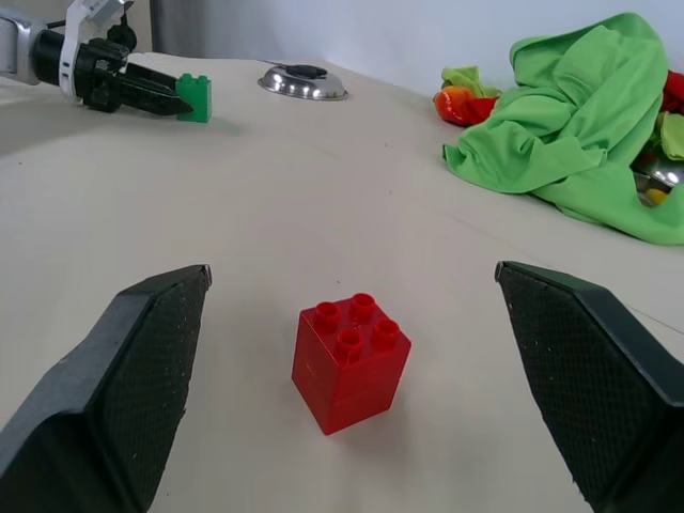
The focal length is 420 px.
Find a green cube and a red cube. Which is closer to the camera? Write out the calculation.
Green cube: at (193, 90), depth ≈ 41.8 cm
Red cube: at (353, 350), depth ≈ 14.3 cm
Depths: 14.3 < 41.8
Closer to the camera: red cube
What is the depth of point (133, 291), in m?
0.076
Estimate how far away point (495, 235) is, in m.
0.323
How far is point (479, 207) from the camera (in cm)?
36.4
